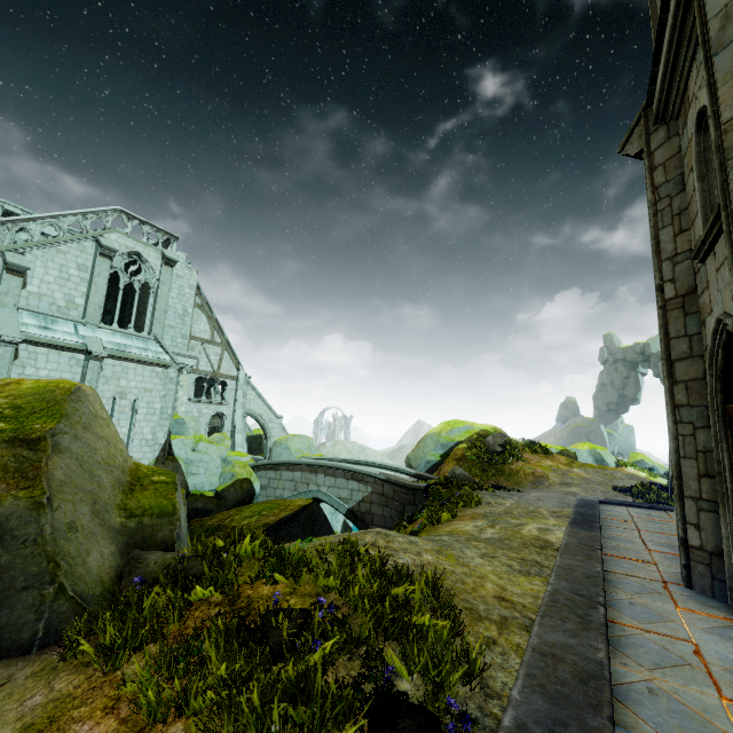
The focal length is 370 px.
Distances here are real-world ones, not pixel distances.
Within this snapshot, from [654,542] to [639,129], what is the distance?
9.04 meters

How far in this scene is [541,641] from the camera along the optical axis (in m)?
3.87

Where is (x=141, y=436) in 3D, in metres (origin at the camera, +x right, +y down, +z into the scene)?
(-11.84, 3.71, 19.28)

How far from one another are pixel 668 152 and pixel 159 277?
22.8 metres

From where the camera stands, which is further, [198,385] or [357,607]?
[198,385]

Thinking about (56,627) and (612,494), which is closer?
(56,627)

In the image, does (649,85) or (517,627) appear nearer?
(517,627)

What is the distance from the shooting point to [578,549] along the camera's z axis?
23.9 ft

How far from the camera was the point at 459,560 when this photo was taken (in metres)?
6.45

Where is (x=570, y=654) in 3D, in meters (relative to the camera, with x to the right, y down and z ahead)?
(2.05, 2.88, 3.67)

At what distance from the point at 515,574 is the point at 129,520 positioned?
22.3 feet

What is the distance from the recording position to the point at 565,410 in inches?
2963

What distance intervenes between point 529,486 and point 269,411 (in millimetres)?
22230

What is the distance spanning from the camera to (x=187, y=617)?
4.31 metres

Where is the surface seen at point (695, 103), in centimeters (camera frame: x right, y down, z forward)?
(509, -406, 567)

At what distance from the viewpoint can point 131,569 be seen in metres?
5.70

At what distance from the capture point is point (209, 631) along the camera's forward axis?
394cm

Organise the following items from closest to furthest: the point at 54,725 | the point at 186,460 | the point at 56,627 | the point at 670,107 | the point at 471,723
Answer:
1. the point at 471,723
2. the point at 54,725
3. the point at 56,627
4. the point at 670,107
5. the point at 186,460

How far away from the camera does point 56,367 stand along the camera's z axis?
16375 mm

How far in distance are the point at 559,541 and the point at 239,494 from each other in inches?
643

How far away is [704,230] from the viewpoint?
509 centimetres

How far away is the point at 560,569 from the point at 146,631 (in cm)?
602

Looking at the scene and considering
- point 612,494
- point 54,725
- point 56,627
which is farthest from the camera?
point 612,494
